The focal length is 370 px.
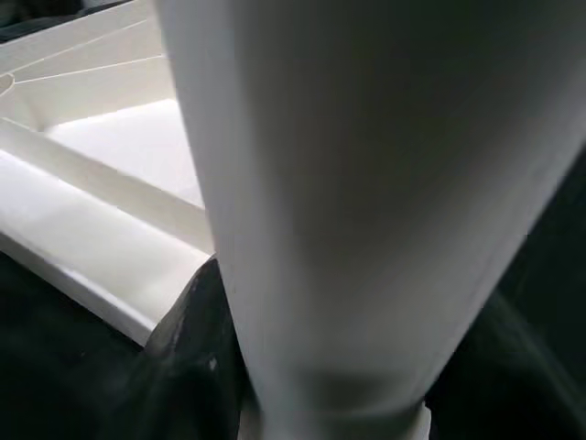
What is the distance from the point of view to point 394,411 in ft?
0.200

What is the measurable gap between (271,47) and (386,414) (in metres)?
0.058

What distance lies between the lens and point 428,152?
0.046m

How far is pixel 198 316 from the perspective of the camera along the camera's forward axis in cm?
6.0

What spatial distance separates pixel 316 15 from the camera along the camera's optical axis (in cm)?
3.9

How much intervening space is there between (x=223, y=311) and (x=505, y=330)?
4.5 cm

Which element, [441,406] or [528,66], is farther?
[441,406]

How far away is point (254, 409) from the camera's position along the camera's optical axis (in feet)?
0.219

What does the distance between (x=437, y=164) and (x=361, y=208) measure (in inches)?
0.44

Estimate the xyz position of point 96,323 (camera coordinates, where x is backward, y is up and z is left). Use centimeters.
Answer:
(-15.5, -4.6, 8.3)

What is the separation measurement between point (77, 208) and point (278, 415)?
190 mm

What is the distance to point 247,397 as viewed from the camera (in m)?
0.067

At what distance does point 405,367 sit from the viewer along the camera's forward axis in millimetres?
56

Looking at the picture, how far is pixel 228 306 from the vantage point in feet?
0.206

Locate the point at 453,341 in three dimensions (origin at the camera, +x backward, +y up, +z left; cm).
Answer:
(-5.8, -2.0, -2.5)

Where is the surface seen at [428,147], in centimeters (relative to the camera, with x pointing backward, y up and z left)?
(-4.5, 0.8, -1.7)

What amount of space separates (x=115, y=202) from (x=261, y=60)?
18.6cm

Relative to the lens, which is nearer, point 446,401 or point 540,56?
point 540,56

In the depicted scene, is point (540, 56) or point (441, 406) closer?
point (540, 56)

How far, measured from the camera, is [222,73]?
47mm
